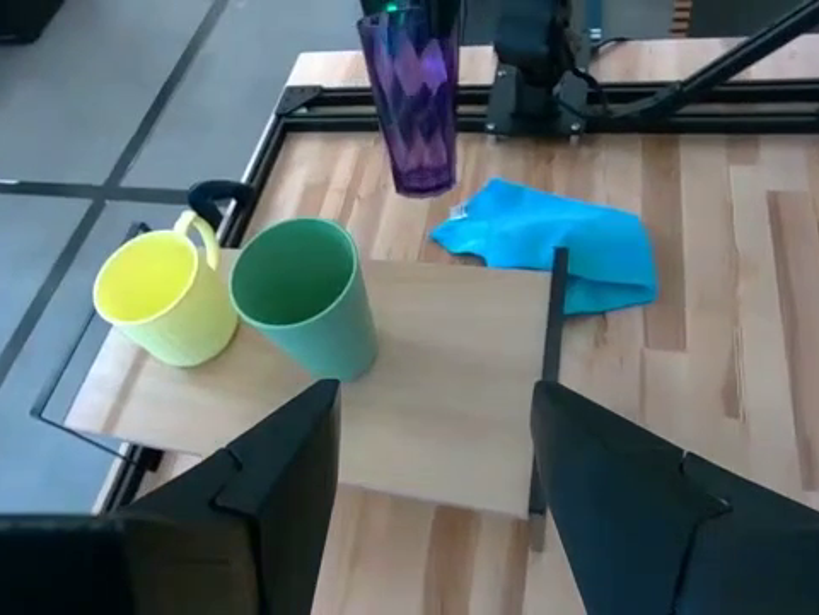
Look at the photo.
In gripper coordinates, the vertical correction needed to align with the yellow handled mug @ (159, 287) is 84 mm down.
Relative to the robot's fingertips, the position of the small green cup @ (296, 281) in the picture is higher.
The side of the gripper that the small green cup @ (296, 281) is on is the left.
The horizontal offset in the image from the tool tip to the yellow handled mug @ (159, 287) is 211 mm left.
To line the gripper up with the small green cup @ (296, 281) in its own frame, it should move 84 mm left and 61 mm down.
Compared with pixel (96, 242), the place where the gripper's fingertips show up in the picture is lower.
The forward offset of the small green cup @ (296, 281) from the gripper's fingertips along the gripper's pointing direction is 291 mm.
